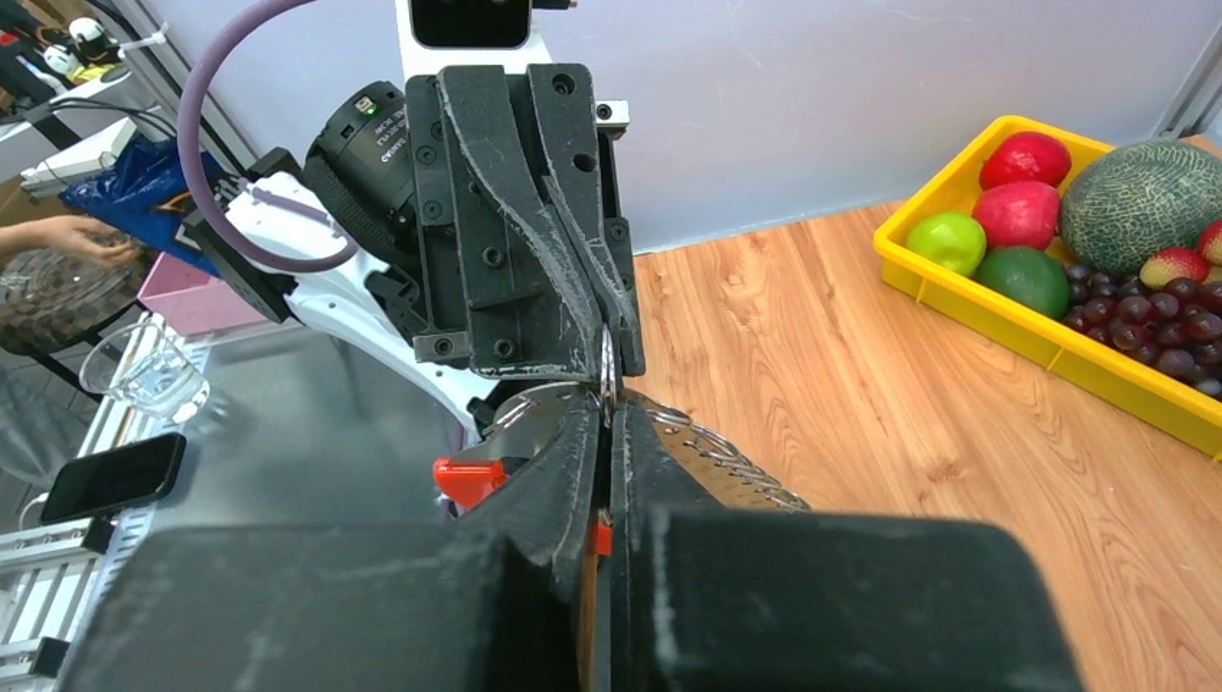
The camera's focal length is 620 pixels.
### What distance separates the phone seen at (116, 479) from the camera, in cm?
64.4cm

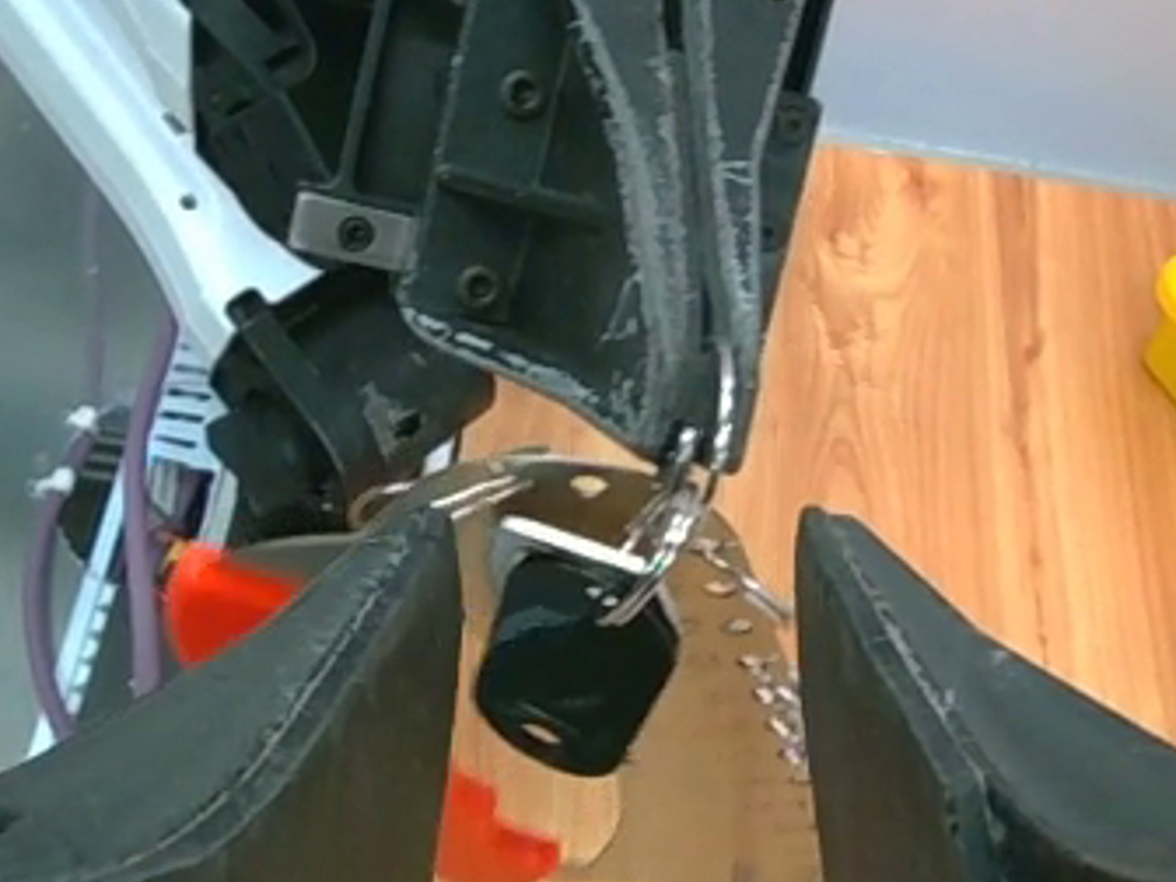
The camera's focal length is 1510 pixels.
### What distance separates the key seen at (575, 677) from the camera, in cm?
16.6cm

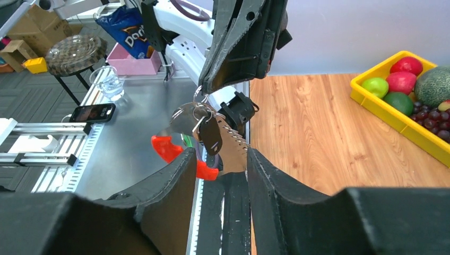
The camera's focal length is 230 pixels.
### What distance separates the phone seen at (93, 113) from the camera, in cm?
75.1cm

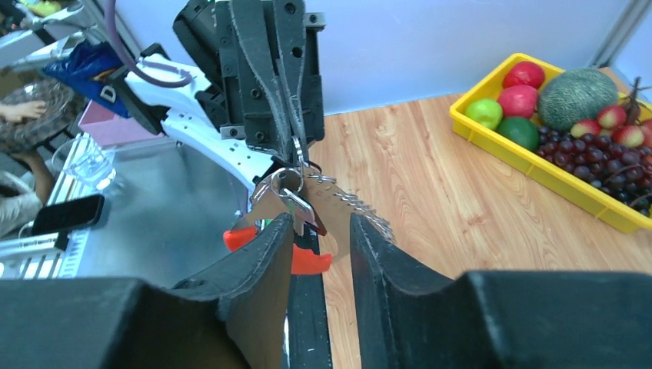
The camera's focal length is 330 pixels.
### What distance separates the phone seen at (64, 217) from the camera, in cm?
68.5cm

